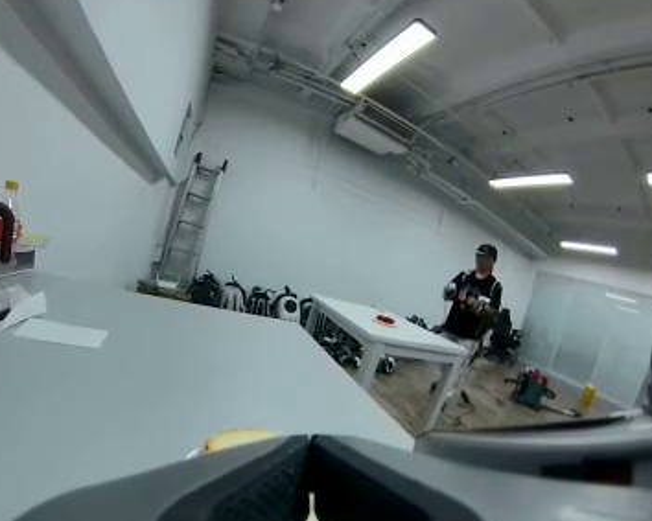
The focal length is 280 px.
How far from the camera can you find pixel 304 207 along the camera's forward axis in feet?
11.95

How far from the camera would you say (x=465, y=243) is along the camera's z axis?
4.90m

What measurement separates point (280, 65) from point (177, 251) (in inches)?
95.00

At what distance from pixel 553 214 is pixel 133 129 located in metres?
6.93

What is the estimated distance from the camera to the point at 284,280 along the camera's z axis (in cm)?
355.1

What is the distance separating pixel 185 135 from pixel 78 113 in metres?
2.00

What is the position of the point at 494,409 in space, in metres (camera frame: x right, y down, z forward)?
(1.816, 1.511, 2.461)

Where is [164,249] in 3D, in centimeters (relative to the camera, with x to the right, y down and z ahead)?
(-181.3, -16.2, 285.9)

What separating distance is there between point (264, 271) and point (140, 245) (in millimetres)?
1520

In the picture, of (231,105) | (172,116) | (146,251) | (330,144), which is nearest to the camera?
(172,116)

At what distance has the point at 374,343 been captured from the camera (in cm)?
100.5

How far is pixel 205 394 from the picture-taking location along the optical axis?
0.33 m

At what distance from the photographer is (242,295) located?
9.658ft

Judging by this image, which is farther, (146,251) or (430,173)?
(430,173)

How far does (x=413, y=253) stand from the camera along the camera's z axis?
14.452 ft

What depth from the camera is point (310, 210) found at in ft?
12.06

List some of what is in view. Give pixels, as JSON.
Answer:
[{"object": "bread", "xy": [236, 439]}]

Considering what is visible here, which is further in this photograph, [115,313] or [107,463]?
[115,313]
